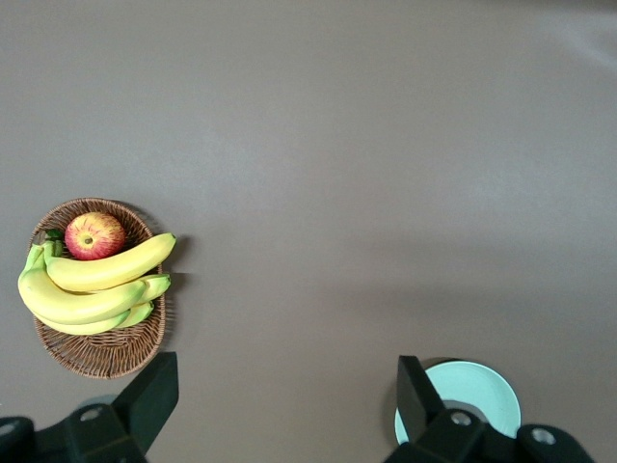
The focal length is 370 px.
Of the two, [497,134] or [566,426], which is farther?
[566,426]

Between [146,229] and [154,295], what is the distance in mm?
101

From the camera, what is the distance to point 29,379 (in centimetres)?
61.3

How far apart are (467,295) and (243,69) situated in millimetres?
494

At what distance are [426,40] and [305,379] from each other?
56.1 centimetres

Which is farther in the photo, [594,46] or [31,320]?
[31,320]

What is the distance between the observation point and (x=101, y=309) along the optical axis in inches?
19.39

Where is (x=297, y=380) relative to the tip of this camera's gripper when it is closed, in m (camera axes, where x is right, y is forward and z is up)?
(-0.013, 0.444, -0.174)

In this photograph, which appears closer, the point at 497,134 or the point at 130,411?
the point at 130,411

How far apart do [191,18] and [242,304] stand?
0.444 meters

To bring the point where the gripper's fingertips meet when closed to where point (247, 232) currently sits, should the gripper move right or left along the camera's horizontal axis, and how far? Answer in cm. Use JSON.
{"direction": "left", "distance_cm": 9.0}

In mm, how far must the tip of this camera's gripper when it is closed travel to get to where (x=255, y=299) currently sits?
442

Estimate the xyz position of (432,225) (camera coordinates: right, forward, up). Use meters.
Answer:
(0.189, 0.584, 0.016)

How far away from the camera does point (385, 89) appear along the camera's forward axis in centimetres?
56.6

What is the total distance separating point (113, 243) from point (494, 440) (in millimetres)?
544

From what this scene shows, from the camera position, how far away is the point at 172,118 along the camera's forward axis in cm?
57.1

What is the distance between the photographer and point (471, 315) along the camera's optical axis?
59.6 cm

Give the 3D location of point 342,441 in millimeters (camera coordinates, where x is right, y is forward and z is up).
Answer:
(52, 617, -342)

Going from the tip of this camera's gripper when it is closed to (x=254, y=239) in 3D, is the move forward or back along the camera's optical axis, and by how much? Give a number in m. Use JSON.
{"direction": "forward", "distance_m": 0.424}

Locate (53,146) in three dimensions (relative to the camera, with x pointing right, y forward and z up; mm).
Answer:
(-402, 576, 139)

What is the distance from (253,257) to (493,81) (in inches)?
17.96

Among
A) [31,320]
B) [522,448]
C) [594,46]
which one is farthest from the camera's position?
[31,320]

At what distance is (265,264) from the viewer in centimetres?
59.2

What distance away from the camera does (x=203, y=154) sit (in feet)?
1.891

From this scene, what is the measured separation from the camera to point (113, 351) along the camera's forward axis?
596 mm

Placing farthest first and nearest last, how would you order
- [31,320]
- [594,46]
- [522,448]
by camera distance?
[31,320] > [594,46] > [522,448]

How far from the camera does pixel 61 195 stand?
0.583 meters
